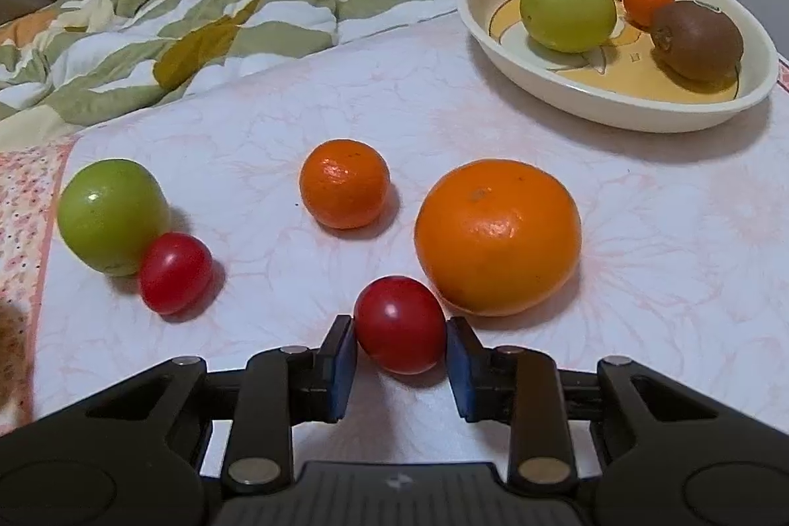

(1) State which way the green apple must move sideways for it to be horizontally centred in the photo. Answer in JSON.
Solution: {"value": "right"}
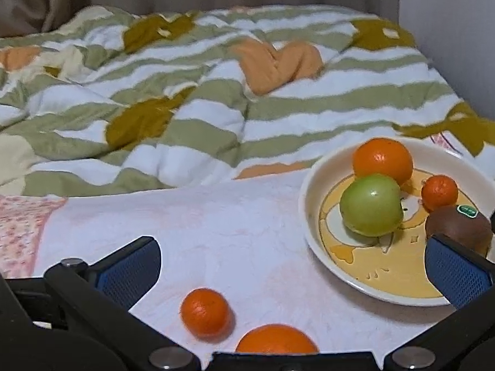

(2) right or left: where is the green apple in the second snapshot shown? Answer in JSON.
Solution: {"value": "right"}
